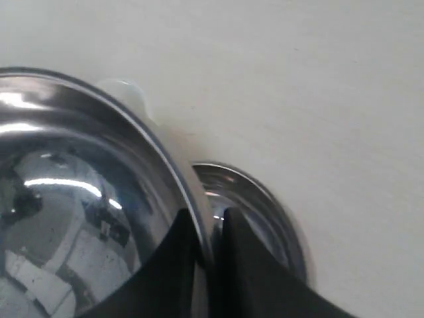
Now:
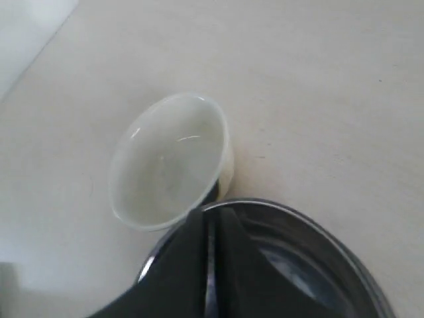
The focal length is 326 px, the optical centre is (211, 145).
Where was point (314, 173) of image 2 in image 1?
[239, 145]
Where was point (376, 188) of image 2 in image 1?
[291, 154]
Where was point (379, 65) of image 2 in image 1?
[292, 32]
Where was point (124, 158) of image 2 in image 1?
hidden
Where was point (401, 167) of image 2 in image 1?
[312, 132]
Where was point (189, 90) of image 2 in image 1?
[121, 71]
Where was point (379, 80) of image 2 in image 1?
[293, 48]
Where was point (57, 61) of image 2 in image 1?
out of view
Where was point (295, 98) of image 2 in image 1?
[220, 72]
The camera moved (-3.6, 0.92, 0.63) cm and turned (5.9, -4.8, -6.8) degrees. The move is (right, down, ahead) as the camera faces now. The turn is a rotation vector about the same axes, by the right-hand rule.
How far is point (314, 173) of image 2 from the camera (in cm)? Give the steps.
Match in image 1: (239, 145)
Lens distortion: small
Corrected for the turn = (239, 145) rotated by (-5.9, 4.8, 6.8) degrees = (265, 184)
Disparity in x = 265 - 314 = -49 px
Pixels from centre = 265 - 211 = 54 px
Depth = (focal length × move right - pixels from centre × move ahead) / disparity = (326 × (-3.6) - 54 × 0.63) / (-49) = (-1173.6 - 34.02) / (-49) = -1207.62 / (-49) = 24.6 cm
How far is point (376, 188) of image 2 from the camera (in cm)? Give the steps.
Match in image 1: (291, 154)
Lens distortion: small
Corrected for the turn = (291, 154) rotated by (-5.9, 4.8, 6.8) degrees = (318, 200)
Disparity in x = 318 - 376 = -58 px
Pixels from centre = 318 - 211 = 107 px
Depth = (focal length × move right - pixels from centre × move ahead) / disparity = (326 × (-3.6) - 107 × 0.63) / (-58) = (-1173.6 - 67.41) / (-58) = -1241.01 / (-58) = 21.4 cm
